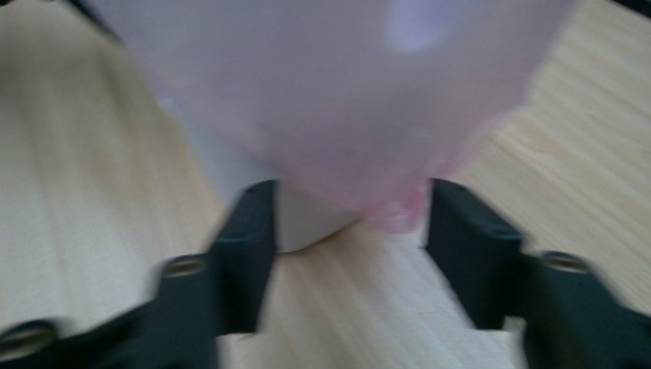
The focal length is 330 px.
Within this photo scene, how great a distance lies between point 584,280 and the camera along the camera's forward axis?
6.1 centimetres

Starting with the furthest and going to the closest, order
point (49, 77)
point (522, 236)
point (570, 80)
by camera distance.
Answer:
point (570, 80) → point (49, 77) → point (522, 236)

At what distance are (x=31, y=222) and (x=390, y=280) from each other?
187mm

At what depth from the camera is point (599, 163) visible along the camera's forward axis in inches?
8.54

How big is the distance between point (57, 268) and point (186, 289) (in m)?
0.145

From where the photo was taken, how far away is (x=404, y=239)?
0.583ft

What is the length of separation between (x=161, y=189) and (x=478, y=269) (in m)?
0.170

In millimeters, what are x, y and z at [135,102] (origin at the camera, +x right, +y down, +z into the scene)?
(-129, -56, 226)

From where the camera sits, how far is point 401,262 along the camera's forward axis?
0.170 m

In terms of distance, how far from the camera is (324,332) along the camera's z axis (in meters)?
0.149

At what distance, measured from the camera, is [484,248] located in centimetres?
7.1

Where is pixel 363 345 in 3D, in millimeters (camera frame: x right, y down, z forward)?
(17, 71, 147)

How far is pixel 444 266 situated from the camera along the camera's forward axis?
8.9cm

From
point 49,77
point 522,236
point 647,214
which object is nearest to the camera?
point 522,236

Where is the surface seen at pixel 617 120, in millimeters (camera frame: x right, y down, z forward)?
(214, -46, 242)

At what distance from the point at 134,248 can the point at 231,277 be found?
12.2cm

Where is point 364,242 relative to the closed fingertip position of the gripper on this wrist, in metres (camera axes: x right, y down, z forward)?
(0.012, 0.024, 0.063)

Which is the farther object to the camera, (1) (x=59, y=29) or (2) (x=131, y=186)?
(1) (x=59, y=29)

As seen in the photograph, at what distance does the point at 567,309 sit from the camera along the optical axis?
5.4 cm

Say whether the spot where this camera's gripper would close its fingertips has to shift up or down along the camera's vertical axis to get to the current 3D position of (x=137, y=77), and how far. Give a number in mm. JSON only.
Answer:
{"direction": "up", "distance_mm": 84}

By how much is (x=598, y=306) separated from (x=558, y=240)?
0.153 meters

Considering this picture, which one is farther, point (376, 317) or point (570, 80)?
point (570, 80)

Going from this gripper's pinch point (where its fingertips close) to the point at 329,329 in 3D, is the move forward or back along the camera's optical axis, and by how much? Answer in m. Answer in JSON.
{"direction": "forward", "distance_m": 0.037}

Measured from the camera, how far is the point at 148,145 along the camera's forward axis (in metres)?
0.205

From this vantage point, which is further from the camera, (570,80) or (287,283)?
(570,80)

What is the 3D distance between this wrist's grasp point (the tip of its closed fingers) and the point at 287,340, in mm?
75

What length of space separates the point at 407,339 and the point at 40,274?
17.4 centimetres
